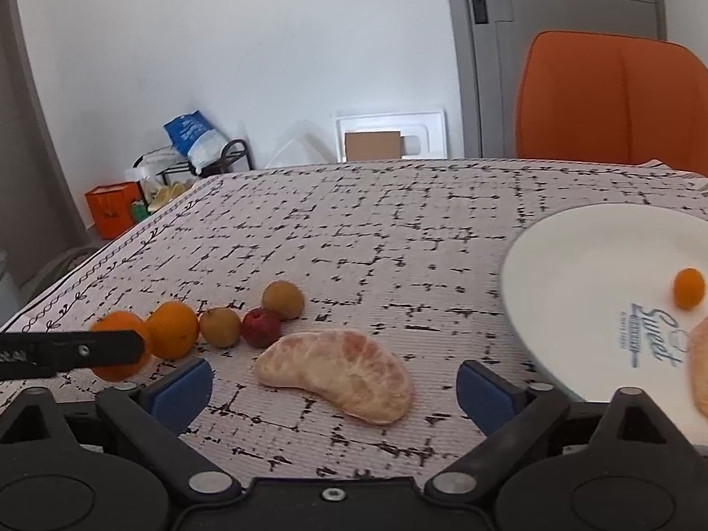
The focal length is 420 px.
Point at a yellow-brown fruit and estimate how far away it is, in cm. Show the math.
Pixel: (283, 296)
Edges: (265, 288), (303, 309)
Span in the image = sqrt((303 - 265)^2 + (309 - 288)^2) = 43 px
Actual span ≈ 2.8 cm
Depth = focal length * actual span / span in the image = 420 * 2.8 / 43 = 27.3 cm
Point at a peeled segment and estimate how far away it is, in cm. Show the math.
Pixel: (344, 367)
Edges: (327, 400), (352, 329)
Span in the image = sqrt((352 - 327)^2 + (400 - 329)^2) = 75 px
Actual span ≈ 4.0 cm
Depth = focal length * actual span / span in the image = 420 * 4.0 / 75 = 22.4 cm
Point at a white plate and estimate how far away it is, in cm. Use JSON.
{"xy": [583, 271], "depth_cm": 23.4}
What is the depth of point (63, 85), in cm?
209.7
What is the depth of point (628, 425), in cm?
6.9
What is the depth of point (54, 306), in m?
0.339
